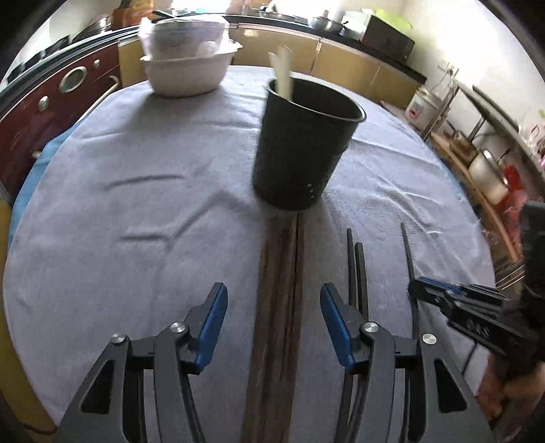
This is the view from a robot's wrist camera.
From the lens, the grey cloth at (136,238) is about 150 mm away.
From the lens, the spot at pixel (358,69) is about 851 mm away.
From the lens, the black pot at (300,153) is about 142 mm away.
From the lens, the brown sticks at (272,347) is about 131 mm away.
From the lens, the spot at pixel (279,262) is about 166 mm away.
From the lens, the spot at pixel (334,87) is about 480 mm away.
